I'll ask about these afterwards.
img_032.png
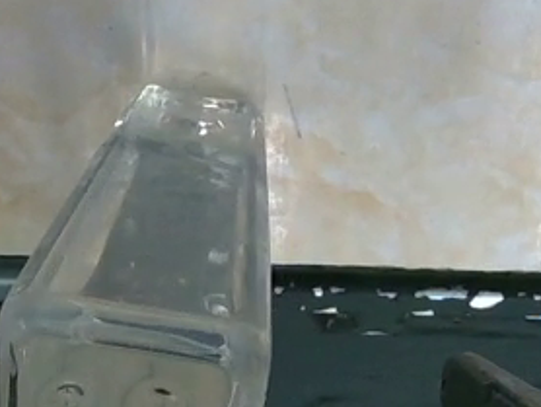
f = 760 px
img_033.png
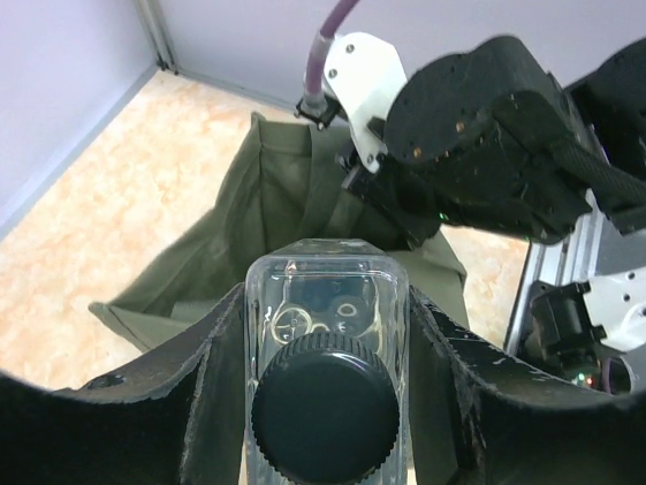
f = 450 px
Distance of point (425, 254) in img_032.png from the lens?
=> 28.9 centimetres.
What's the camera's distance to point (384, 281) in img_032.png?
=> 29.3 centimetres.
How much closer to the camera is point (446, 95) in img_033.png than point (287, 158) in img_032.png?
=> 7.9 centimetres.
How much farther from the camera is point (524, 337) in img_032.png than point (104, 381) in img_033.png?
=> 22.3 centimetres.
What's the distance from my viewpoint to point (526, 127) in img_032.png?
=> 27.1 centimetres.
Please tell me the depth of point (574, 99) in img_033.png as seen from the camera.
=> 23.5 centimetres.
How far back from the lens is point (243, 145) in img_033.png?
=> 37.0 centimetres.
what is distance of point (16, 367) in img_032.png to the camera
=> 13.2 centimetres.
